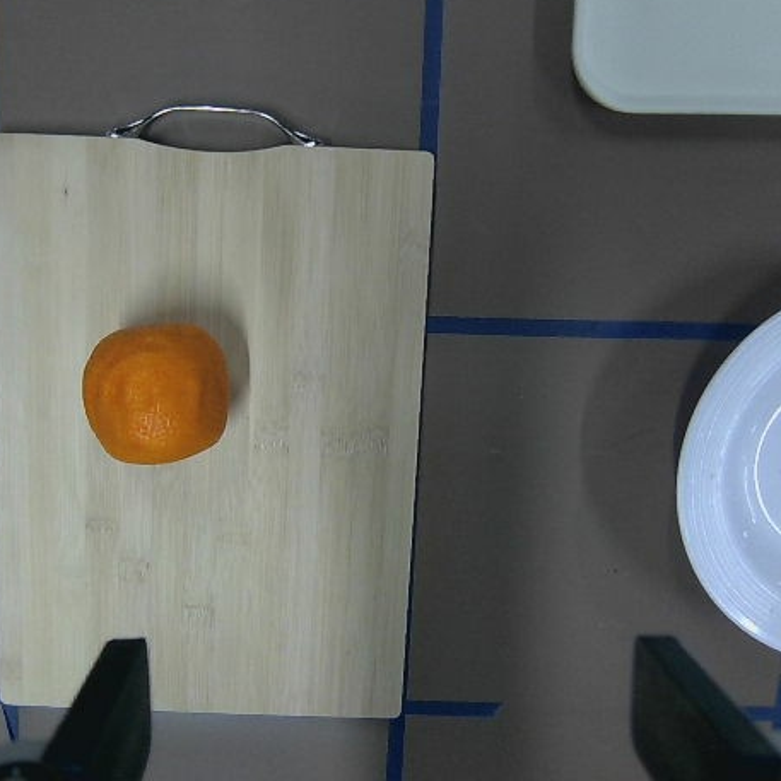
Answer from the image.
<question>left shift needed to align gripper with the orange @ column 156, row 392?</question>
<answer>Yep</answer>
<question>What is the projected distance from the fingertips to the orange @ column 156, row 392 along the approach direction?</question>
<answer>Roughly 223 mm ahead of the tips.</answer>
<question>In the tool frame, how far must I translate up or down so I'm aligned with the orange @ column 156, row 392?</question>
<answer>Move the gripper 24 mm up.</answer>
